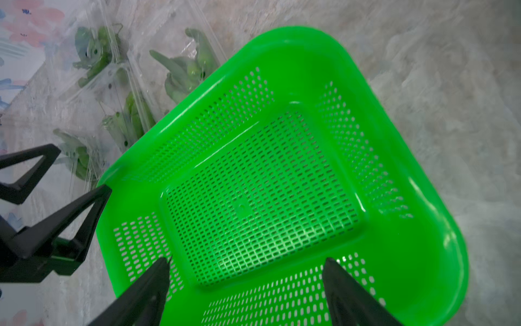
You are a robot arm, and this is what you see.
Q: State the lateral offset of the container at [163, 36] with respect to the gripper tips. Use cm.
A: Left 16.2 centimetres.
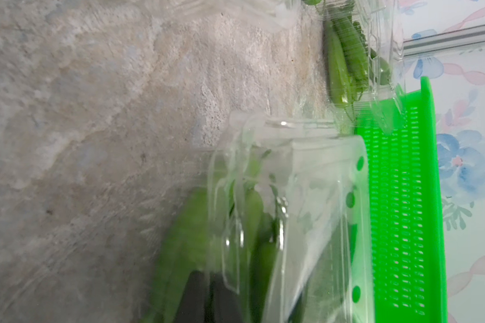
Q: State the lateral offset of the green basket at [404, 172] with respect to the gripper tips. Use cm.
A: Right 25.6 centimetres.
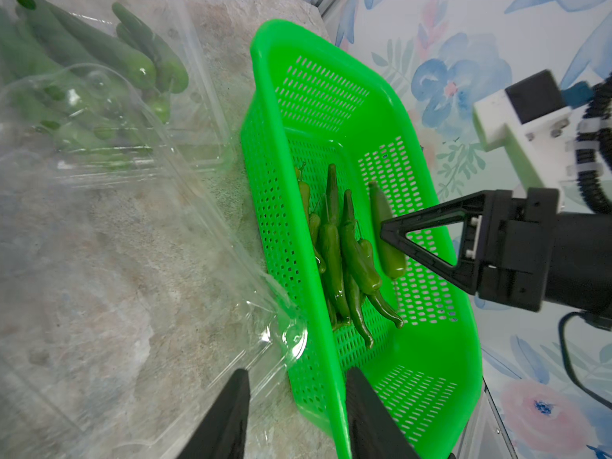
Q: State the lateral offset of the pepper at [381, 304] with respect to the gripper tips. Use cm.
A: Right 9.5 centimetres.
